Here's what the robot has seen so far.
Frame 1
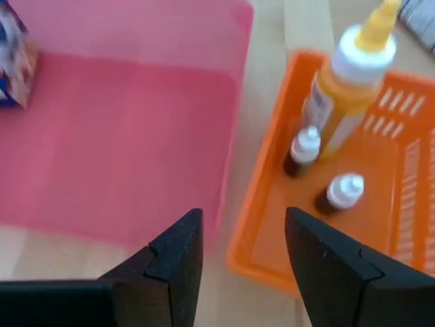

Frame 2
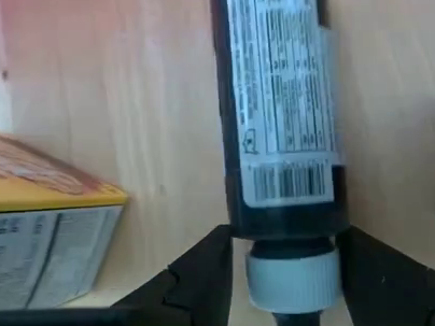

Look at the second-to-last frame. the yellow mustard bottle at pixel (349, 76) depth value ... 14.7 centimetres
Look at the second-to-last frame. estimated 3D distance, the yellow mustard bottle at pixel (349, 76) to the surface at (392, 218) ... 11.4 centimetres
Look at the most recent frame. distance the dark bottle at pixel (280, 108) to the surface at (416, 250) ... 6.5 centimetres
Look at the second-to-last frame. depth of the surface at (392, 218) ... 20.4 centimetres
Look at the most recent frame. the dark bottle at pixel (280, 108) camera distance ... 8.6 centimetres
